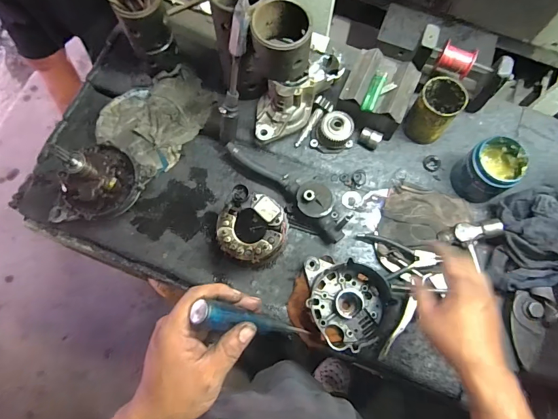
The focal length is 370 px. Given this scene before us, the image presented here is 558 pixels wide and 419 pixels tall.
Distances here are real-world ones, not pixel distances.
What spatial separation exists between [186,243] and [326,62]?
0.423 meters

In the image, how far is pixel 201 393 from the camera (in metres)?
0.342

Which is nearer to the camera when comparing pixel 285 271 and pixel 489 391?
pixel 489 391

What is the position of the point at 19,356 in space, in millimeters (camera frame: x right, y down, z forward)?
(-953, 540, 1406)

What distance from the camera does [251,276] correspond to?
0.673 metres

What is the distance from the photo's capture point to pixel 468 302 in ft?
1.407

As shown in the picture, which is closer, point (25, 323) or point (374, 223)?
point (374, 223)

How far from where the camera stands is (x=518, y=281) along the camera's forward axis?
2.033 feet

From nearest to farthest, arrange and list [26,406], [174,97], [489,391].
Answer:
[489,391]
[174,97]
[26,406]

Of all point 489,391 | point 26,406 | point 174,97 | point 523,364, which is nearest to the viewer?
point 489,391

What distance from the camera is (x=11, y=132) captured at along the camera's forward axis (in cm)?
165.7

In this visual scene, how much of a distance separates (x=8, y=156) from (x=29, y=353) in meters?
0.833

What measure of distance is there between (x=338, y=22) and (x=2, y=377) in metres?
1.748

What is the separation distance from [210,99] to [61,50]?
78.0 centimetres

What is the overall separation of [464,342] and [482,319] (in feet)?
0.125

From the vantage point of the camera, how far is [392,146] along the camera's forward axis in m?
0.729

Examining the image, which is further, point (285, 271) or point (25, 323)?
point (25, 323)

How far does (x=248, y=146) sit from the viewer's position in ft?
2.424

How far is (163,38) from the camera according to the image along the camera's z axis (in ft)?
2.204

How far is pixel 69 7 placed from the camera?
1.045m

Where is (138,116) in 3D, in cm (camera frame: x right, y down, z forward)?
(-27.5, -18.1, 74.3)

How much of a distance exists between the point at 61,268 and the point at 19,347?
31.2 cm

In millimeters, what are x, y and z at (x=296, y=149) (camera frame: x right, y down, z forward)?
(34, -117, 731)
